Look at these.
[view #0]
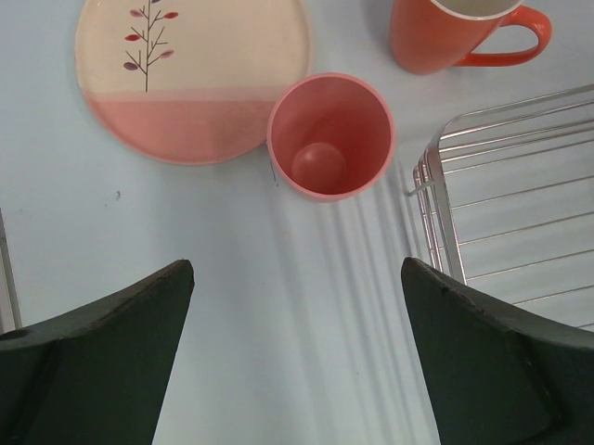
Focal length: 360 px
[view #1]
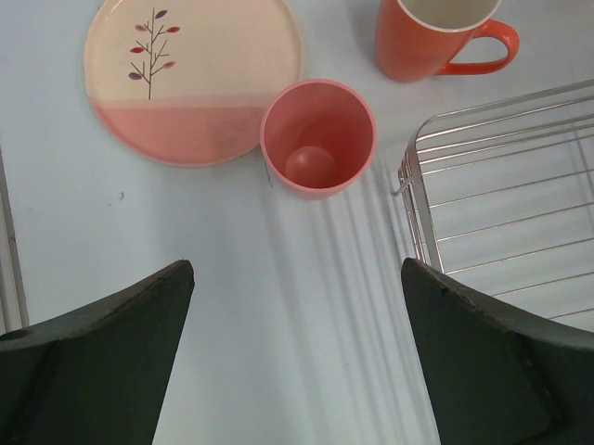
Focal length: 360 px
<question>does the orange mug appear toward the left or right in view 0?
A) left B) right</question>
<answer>B</answer>
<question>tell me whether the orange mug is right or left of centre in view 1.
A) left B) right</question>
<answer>B</answer>
